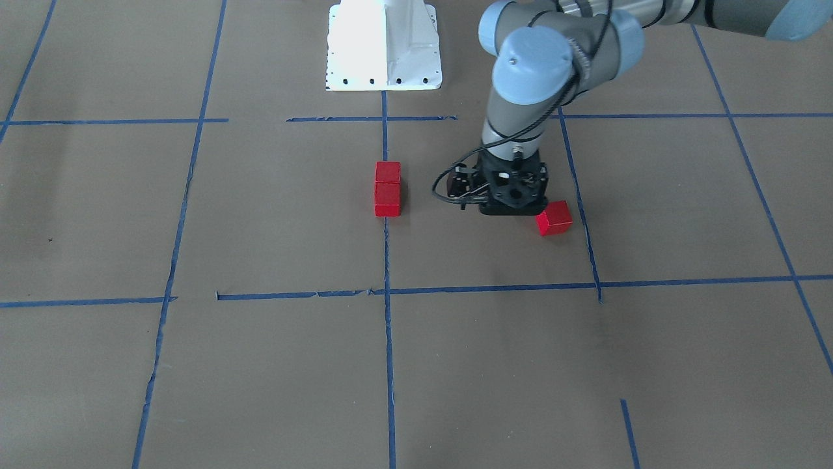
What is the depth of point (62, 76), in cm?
101.0
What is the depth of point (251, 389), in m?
0.755
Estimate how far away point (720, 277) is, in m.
0.877
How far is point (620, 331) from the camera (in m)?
0.823
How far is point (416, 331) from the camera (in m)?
0.809
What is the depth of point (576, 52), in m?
0.488
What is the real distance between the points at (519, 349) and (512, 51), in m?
0.526
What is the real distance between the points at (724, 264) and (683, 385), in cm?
27.1
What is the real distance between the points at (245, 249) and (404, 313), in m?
0.328
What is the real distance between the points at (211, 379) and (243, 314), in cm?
11.8
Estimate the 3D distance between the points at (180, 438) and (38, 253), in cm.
45.6
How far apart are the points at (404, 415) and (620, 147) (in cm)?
72.8
